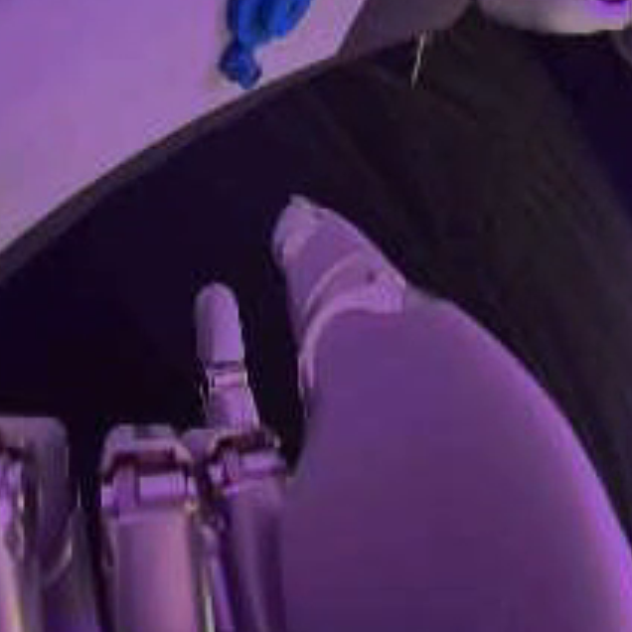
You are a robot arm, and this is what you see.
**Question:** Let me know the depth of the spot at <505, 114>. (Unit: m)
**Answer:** 1.439 m

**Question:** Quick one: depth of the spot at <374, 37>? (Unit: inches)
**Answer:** 16.5 in

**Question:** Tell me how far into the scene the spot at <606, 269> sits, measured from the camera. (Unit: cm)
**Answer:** 148.7 cm

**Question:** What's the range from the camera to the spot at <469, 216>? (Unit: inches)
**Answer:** 41.6 in

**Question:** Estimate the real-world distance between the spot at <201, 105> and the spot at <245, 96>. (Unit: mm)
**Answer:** 54 mm

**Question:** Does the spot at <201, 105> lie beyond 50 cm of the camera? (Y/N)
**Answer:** N

